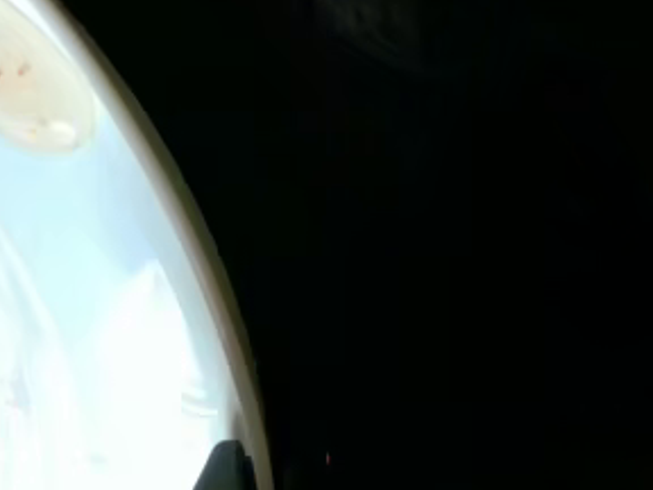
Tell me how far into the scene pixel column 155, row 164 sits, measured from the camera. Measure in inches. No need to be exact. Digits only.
4
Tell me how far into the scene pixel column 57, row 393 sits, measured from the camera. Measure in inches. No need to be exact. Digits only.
4
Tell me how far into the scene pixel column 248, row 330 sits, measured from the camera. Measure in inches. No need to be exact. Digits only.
4
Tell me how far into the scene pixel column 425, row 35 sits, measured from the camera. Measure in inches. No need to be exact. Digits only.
3
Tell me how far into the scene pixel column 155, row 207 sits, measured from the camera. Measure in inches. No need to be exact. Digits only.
4
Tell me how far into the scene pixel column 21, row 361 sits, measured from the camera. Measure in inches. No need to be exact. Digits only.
4
